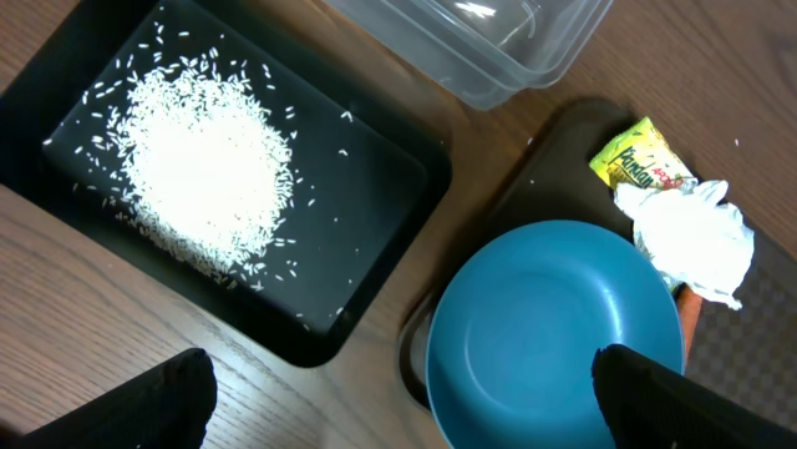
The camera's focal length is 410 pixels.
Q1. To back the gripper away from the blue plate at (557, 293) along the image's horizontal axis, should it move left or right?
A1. Left.

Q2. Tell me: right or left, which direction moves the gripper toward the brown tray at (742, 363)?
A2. Right.

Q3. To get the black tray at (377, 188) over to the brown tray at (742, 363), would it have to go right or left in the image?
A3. Right.

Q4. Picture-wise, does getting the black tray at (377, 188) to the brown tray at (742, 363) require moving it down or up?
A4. Down.

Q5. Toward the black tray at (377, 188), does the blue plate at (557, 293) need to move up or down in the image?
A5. Up.

